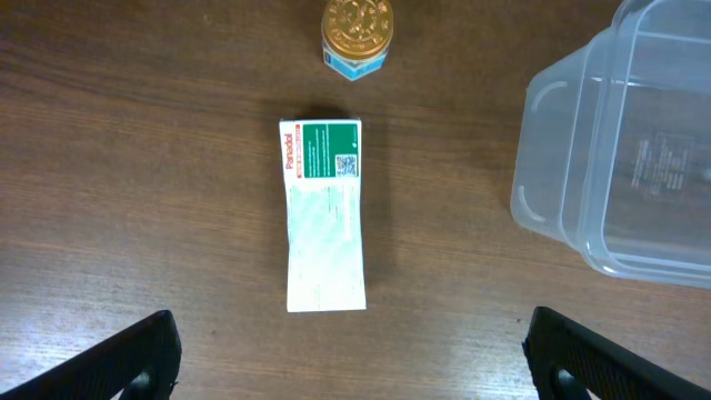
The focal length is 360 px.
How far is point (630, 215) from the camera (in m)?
0.27
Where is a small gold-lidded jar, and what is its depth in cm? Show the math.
Pixel: (357, 26)
Endpoints: (322, 40), (390, 40)
Span in pixels = 390 − 322 = 68 px
Real span ≈ 3.8 cm
Depth = focal length × real span ÷ span in pixels = 360 × 3.8 ÷ 68 = 20.1 cm
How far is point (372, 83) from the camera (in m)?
0.25
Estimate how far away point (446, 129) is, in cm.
25.6
